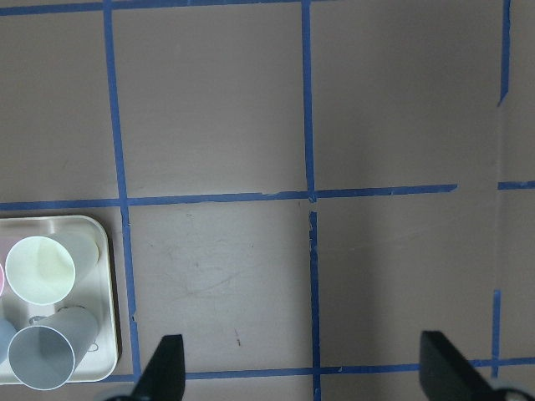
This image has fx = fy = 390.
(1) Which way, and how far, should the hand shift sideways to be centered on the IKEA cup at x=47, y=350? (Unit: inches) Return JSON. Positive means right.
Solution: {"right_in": -10.9}
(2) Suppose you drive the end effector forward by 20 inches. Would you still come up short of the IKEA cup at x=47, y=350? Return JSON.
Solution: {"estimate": false}
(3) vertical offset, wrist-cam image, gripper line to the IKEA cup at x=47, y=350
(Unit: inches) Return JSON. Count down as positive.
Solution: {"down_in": 5.9}
